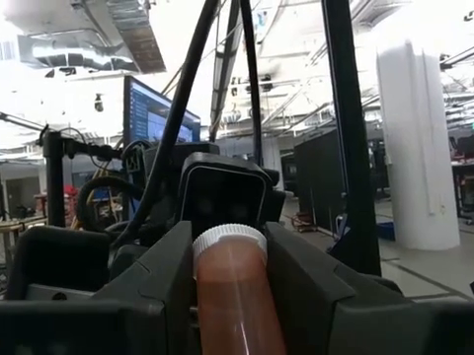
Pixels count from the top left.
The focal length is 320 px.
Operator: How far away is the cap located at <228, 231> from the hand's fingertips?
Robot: 1.4cm.
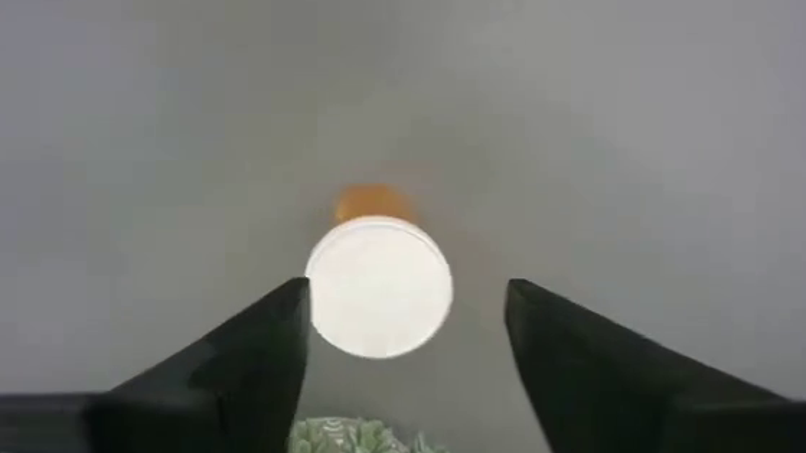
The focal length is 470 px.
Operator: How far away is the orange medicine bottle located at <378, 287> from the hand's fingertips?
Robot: 3.0cm.
